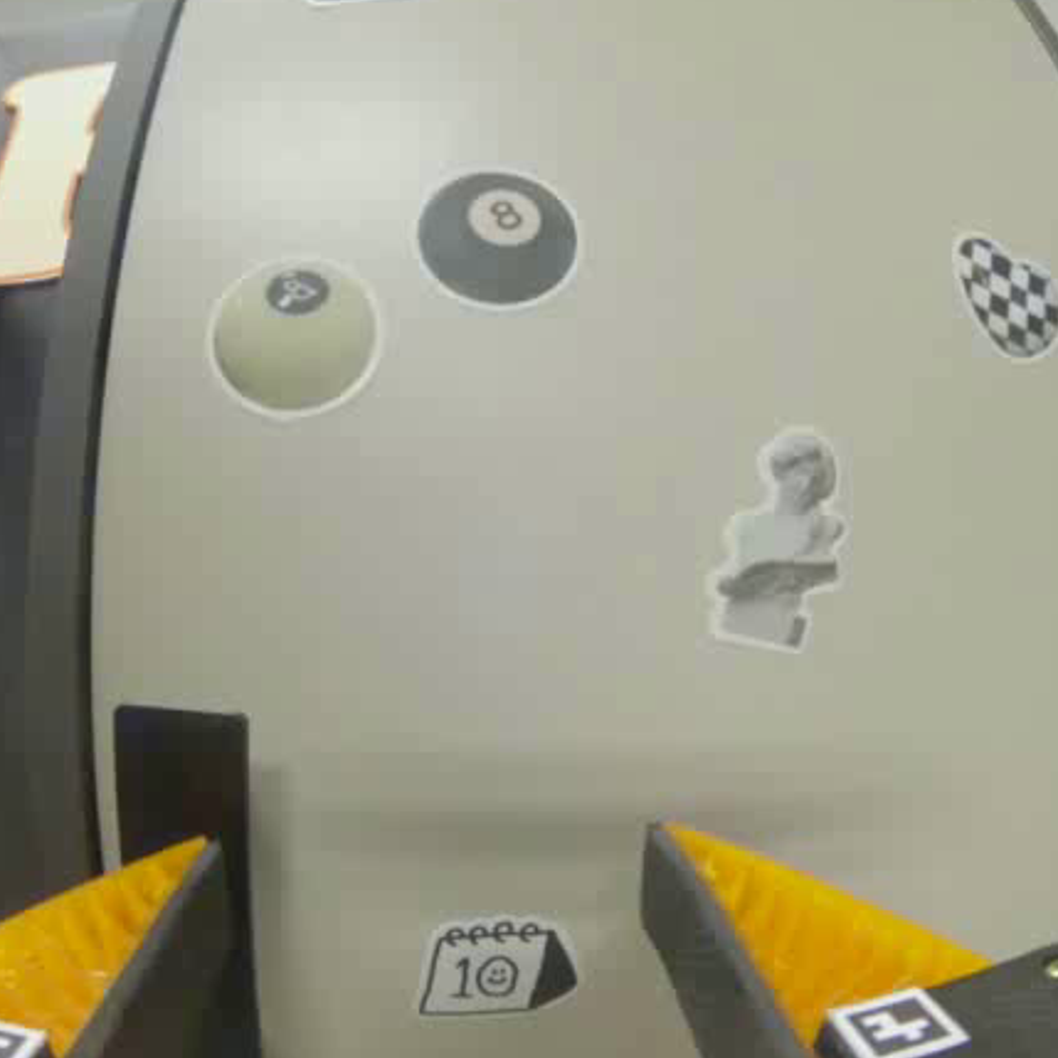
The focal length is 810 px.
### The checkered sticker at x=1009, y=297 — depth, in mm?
188

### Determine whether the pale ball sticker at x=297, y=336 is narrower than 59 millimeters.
Yes

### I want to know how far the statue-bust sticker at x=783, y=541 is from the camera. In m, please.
0.176

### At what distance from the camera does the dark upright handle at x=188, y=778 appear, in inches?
6.3

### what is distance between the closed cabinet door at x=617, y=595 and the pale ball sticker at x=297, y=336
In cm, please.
9.7

